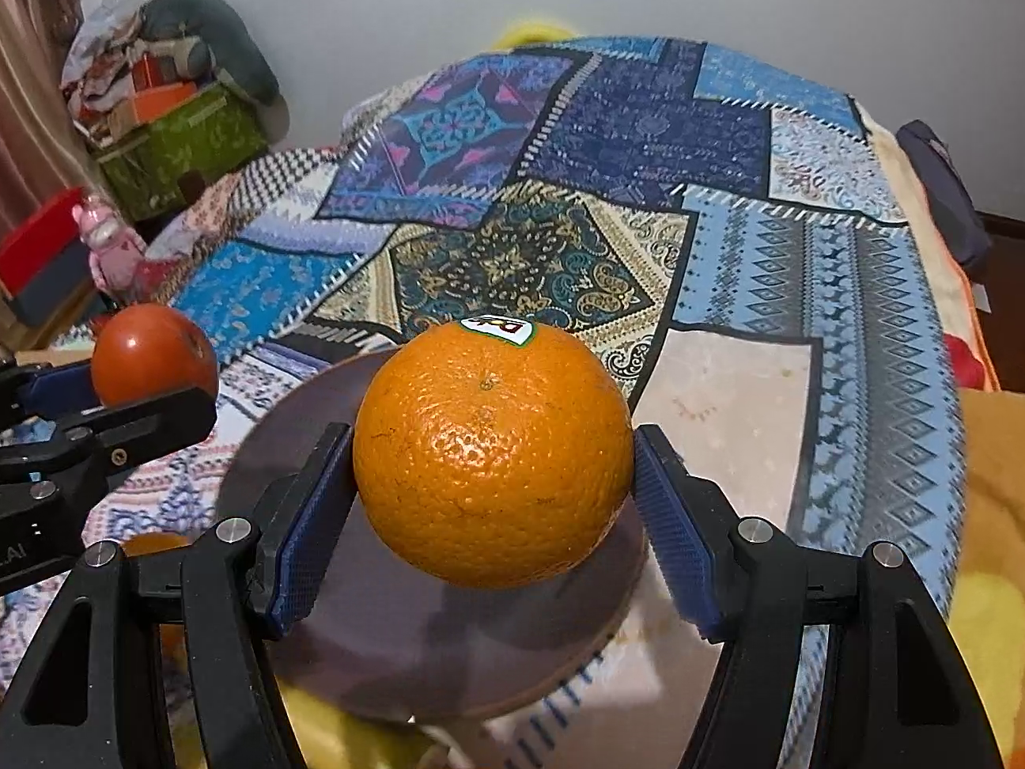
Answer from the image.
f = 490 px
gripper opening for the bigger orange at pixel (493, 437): 60 mm
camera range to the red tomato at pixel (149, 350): 122 mm
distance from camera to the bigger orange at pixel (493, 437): 90 mm
